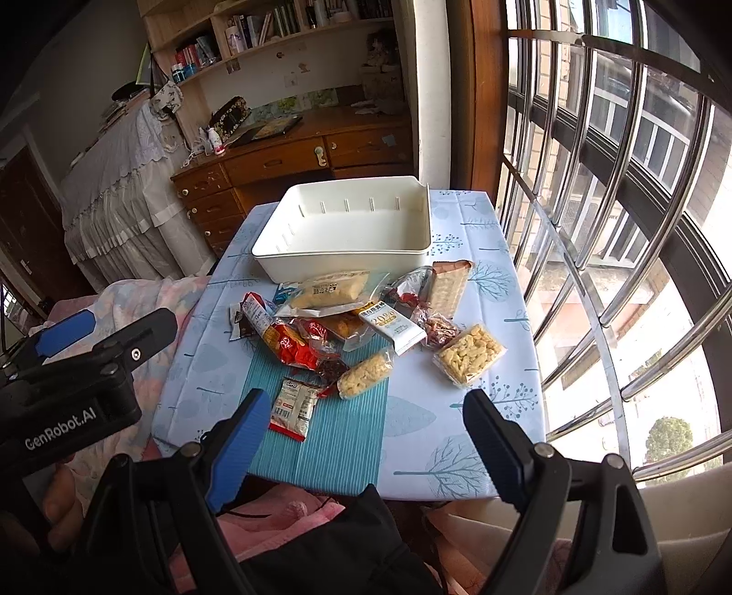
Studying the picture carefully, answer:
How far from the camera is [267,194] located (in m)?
1.346

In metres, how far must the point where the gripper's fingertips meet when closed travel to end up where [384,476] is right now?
0.247

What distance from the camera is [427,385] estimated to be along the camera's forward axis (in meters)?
0.374

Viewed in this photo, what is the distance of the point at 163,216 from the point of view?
1.134m

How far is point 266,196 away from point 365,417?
4.511ft

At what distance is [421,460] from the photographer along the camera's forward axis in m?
0.316

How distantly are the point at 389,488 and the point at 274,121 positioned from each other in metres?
1.373

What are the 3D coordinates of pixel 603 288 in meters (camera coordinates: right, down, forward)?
(0.378, -0.043, 0.328)

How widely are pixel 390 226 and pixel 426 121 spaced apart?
1.250 feet

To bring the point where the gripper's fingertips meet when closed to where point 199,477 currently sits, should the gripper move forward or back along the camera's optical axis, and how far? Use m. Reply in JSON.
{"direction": "back", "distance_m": 0.059}

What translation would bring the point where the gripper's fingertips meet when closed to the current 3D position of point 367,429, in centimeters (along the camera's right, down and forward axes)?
(-0.1, 11.5, 22.1)

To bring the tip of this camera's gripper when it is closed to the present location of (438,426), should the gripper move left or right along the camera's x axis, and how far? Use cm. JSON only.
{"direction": "right", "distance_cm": 9.2}

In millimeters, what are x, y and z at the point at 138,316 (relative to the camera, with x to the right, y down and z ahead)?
(-773, 5, 714)

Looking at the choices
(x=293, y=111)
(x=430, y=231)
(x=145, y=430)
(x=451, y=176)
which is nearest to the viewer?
(x=430, y=231)

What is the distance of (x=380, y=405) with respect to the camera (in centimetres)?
36.7

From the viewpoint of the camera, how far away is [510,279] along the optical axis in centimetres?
45.6

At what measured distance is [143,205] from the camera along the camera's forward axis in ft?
3.408

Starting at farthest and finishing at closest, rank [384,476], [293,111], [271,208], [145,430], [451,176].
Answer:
[293,111]
[451,176]
[271,208]
[145,430]
[384,476]

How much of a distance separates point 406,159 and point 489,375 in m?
0.917

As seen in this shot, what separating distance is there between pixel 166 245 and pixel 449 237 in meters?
1.515

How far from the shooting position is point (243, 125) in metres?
1.235

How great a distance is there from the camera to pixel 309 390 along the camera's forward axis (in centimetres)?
37.4

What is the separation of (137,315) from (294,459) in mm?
815

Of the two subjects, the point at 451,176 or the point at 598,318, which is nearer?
the point at 598,318

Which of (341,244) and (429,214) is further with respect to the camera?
(341,244)

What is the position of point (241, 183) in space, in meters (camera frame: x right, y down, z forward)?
(-0.574, -0.601, 1.085)

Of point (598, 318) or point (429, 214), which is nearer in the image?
point (598, 318)
